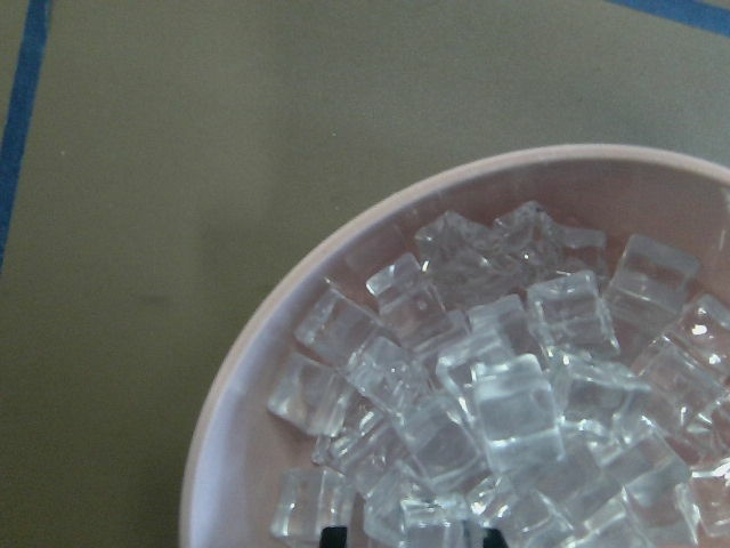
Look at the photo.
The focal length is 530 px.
**Question:** Find how much deeper the point at 227,21 is than the point at 272,370 in this image.
**Answer:** roughly 41 mm

**Question:** How far off is the point at 272,370 from the point at 446,67?
**Answer:** roughly 139 mm

**Question:** How far away does the point at 331,176 sit from the point where this was shot?
**Answer:** roughly 219 mm

